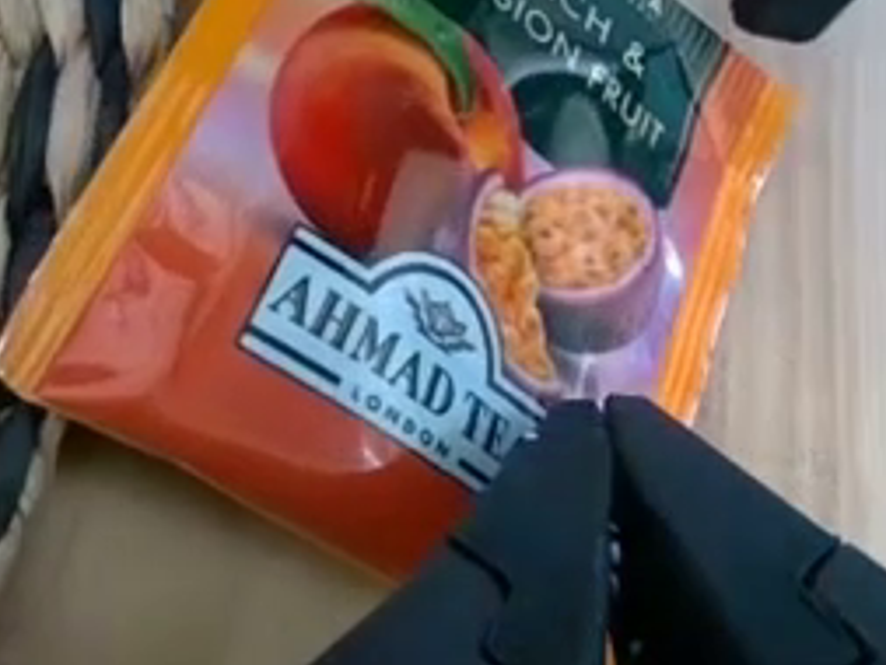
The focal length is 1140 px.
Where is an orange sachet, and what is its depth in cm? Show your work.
Pixel: (397, 243)
Opposite edges: (176, 46), (701, 374)
Span in pixels = √((701 − 176)² + (374 − 46)²) = 619 px
True span ≈ 5.9 cm
Distance from the camera = focal length × true span / span in pixels = 1140 × 5.9 / 619 = 10.9 cm
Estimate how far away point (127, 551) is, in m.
0.092
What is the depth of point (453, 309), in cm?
10.1
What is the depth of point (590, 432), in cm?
9.5
